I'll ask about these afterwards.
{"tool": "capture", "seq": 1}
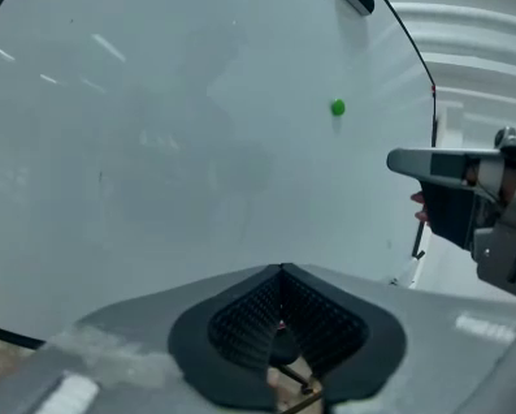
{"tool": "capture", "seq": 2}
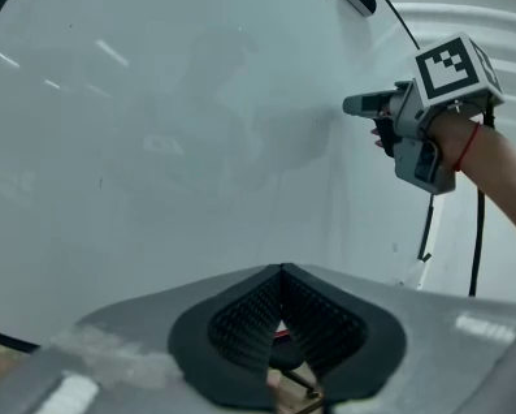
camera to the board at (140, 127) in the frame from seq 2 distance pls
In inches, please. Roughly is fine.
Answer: 7
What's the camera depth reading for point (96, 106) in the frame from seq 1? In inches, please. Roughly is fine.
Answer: 6
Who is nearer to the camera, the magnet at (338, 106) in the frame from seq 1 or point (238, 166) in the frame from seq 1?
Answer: point (238, 166) in the frame from seq 1
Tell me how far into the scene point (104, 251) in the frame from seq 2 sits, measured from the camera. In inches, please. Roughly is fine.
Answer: 7
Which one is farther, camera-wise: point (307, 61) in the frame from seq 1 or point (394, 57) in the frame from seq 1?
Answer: point (394, 57) in the frame from seq 1
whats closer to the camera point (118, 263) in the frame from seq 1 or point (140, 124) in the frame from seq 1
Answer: point (140, 124) in the frame from seq 1
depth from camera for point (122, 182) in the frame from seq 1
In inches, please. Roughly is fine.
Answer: 7
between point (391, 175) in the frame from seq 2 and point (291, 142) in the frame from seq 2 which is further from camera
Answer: point (391, 175) in the frame from seq 2
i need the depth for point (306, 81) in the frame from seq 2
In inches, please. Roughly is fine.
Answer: 10
